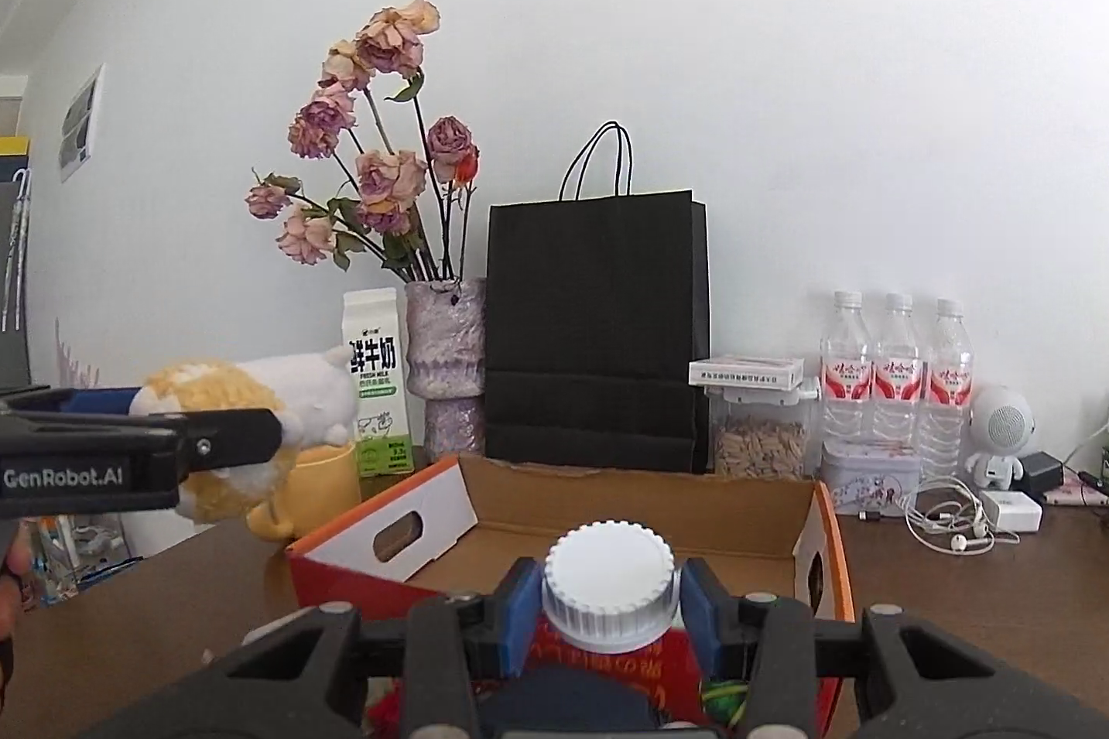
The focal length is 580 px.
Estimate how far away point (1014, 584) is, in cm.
38.2
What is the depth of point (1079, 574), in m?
0.378
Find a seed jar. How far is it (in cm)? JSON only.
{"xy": [758, 435], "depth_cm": 58.7}
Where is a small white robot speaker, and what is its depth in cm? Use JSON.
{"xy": [1001, 443], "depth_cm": 55.1}
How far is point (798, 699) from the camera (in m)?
0.064
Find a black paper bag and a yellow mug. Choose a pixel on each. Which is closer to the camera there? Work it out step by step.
Black paper bag: pixel (595, 334), depth ≈ 62.5 cm
Yellow mug: pixel (324, 489), depth ≈ 49.7 cm
Compare the depths: 49.7 < 62.5
Closer: yellow mug
